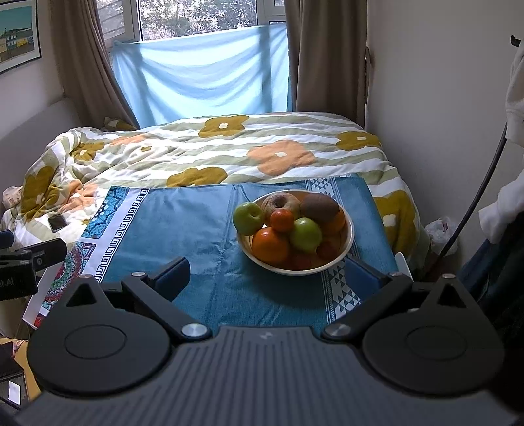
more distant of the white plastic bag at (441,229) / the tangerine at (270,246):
the white plastic bag
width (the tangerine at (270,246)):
0.061 m
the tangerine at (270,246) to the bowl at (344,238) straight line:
0.136 m
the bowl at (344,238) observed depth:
0.402 m
